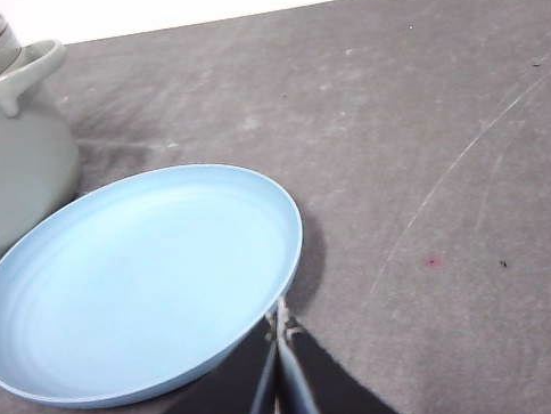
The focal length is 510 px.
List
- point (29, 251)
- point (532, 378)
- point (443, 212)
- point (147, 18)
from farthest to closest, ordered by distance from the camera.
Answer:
1. point (147, 18)
2. point (29, 251)
3. point (443, 212)
4. point (532, 378)

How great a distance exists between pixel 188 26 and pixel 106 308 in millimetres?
575

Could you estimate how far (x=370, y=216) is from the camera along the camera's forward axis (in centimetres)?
33.1

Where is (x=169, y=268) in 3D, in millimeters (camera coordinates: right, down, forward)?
(-68, 39, 325)

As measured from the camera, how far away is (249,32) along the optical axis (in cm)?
69.2

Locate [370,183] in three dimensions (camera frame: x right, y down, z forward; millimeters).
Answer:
(67, -17, 361)

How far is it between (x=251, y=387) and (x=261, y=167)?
1.079 ft

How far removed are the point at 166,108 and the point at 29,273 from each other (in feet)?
0.86

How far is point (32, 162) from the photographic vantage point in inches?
14.06

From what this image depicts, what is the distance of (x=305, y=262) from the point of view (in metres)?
0.31

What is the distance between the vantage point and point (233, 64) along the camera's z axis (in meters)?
0.61

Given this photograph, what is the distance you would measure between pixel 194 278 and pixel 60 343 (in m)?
0.08

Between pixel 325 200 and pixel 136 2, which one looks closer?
pixel 325 200

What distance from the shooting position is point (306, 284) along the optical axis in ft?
0.96

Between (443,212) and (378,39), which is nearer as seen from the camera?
(443,212)

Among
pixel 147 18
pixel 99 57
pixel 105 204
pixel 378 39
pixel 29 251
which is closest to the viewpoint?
pixel 29 251

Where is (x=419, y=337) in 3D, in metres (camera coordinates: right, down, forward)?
(0.070, 0.063, 0.248)

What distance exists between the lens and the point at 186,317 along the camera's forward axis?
0.941 ft

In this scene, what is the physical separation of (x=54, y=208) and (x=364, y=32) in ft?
1.31

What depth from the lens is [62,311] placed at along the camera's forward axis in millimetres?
311

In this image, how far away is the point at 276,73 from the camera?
0.56m

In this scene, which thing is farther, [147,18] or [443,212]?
[147,18]

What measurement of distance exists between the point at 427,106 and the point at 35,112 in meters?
0.30
